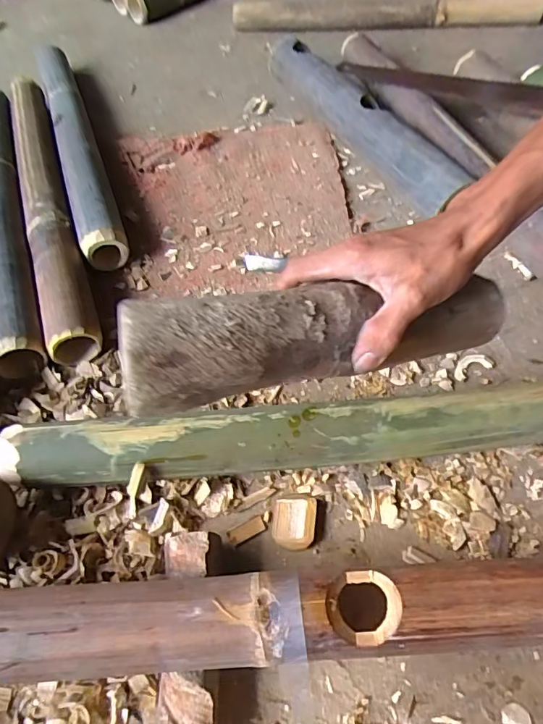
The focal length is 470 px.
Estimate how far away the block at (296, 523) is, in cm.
44.7
